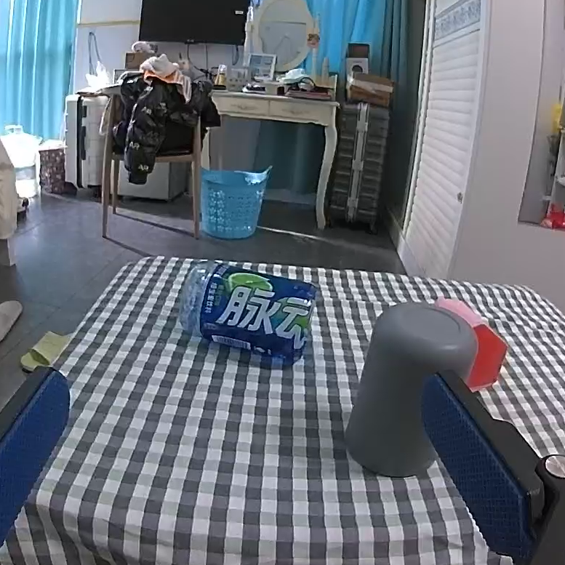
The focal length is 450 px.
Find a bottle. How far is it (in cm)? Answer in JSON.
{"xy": [230, 305], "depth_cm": 37.1}
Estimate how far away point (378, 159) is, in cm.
234.4
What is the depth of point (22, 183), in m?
2.642
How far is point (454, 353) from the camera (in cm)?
23.4
